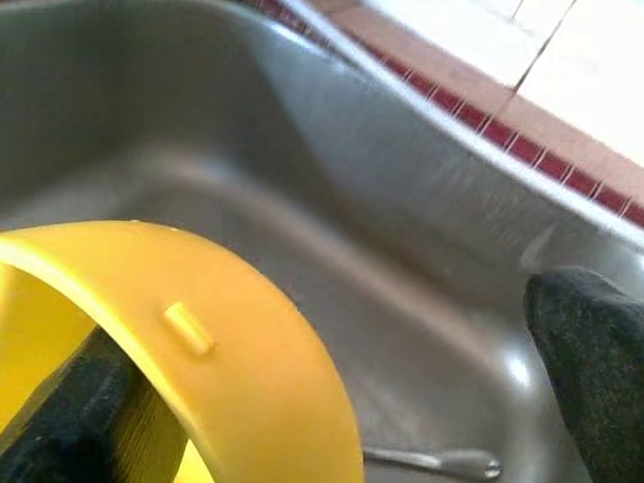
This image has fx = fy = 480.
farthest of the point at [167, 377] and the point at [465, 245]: point at [465, 245]
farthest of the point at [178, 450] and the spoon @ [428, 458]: spoon @ [428, 458]
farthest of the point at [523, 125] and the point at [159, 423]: point at [523, 125]
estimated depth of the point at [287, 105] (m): 0.34
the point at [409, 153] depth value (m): 0.31
